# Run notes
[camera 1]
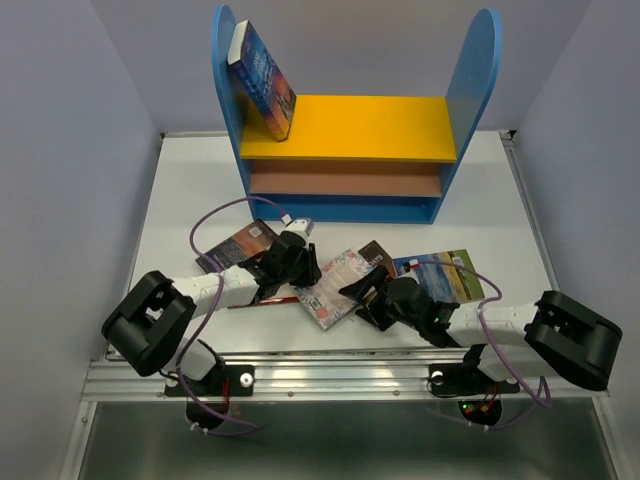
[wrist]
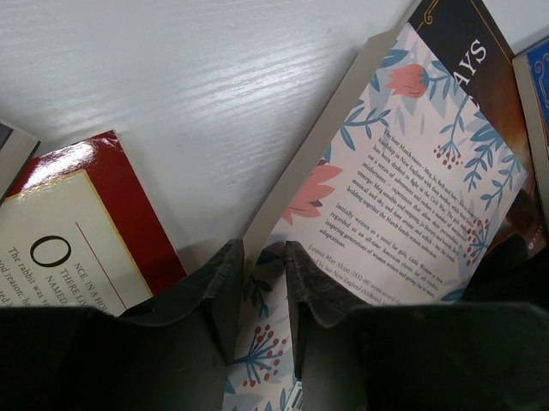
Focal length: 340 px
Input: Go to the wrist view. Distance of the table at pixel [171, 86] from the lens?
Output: 147 millimetres
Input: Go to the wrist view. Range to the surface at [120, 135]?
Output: 142 millimetres
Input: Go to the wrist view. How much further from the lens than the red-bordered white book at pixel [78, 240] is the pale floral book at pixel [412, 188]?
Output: 35 millimetres
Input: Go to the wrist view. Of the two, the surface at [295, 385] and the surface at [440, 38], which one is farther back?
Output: the surface at [440, 38]
